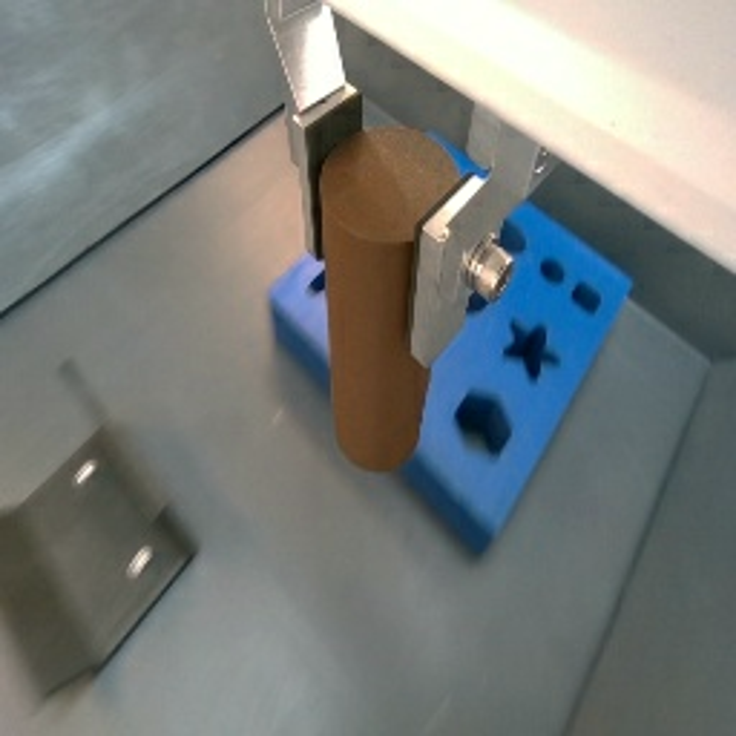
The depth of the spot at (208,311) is 42.8 centimeters.
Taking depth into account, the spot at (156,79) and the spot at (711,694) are 60.5 centimeters apart.
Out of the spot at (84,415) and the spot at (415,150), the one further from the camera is the spot at (84,415).
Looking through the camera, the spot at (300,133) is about 12.7 centimeters away.
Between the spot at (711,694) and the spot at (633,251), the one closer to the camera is the spot at (711,694).
